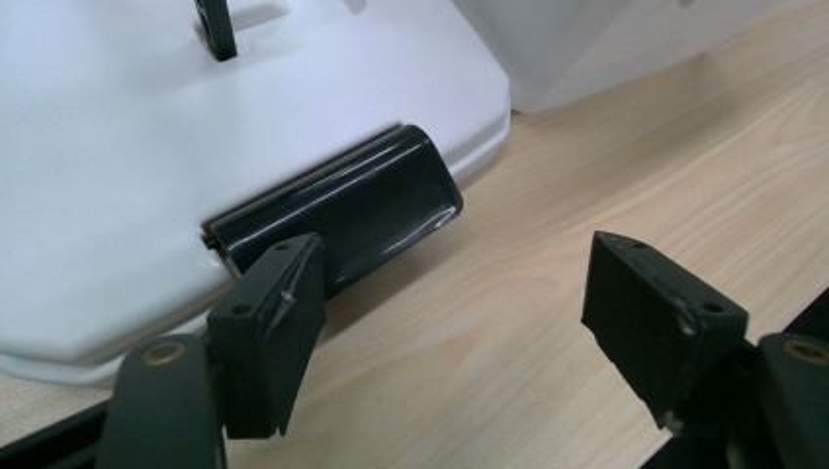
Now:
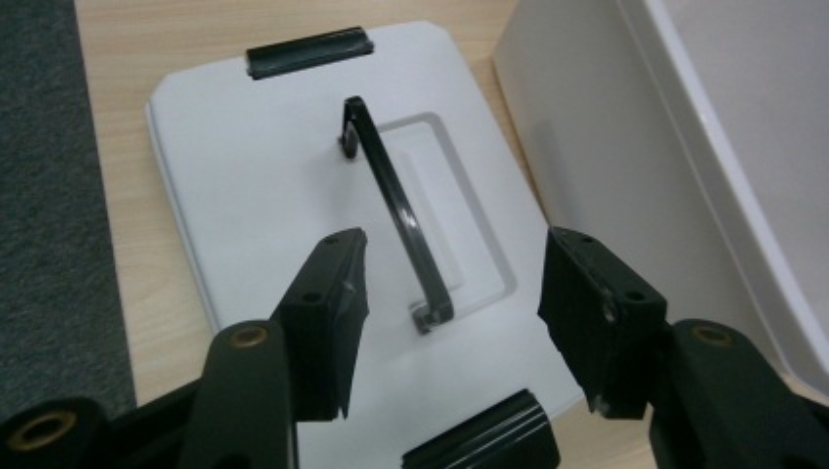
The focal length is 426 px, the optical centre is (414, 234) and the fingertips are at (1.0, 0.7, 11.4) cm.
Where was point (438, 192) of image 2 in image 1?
out of view
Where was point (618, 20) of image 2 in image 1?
out of view
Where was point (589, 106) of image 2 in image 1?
out of view
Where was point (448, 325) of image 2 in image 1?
[266, 41]
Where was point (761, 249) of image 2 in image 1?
out of view
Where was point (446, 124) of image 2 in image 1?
out of view
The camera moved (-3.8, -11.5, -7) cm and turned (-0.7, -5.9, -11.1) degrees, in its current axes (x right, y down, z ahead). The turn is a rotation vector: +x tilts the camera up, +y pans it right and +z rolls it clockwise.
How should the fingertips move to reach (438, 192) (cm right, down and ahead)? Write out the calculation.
In image 1: out of view, so can't triangulate
Depth by eye ≈ 23.2 cm
Right of the camera = (x - centre x) · depth / focal length = (438 - 414) · 23.2 / 426 = 1.3 cm
Down from the camera = (y - centre y) · depth / focal length = (192 - 234) · 23.2 / 426 = -2.3 cm
Offset = (right, down, depth) - fingertips = (1.3, -2.3, 23.2) - (1.0, 0.7, 11.4) = (0.3, -3.0, 11.8) cm
Between the fingers? no
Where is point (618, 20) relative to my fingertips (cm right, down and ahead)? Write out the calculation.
In image 1: out of view, so can't triangulate
Depth by eye ≈ 17.5 cm
Right of the camera ≈ 8.5 cm
Down from the camera ≈ -8.9 cm
Offset = (right, down, depth) - fingertips = (8.5, -8.9, 17.5) - (1.0, 0.7, 11.4) = (7.5, -9.6, 6.1) cm
Between the fingers? no
